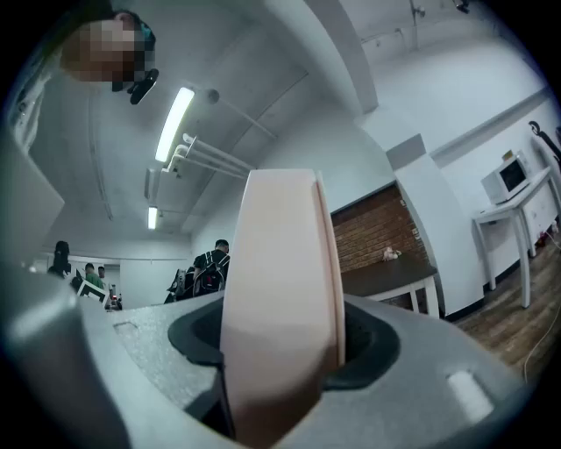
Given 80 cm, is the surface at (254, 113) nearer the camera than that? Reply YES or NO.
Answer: NO.
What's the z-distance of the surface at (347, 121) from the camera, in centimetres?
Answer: Around 133 cm.
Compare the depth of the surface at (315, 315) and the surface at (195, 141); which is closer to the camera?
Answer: The surface at (315, 315) sits closer.
